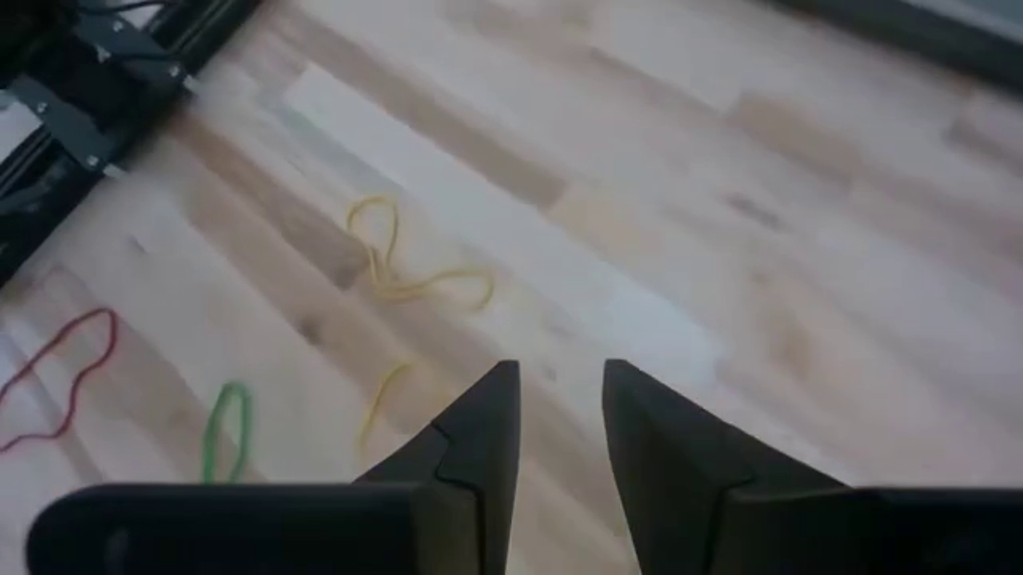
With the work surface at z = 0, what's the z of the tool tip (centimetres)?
The fingertips are 22.1 cm off the work surface.
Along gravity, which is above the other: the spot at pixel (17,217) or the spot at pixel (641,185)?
The one that's higher is the spot at pixel (17,217).
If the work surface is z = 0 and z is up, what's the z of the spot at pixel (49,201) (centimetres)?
Measured up from the work surface, the spot at pixel (49,201) is at 1.7 cm.
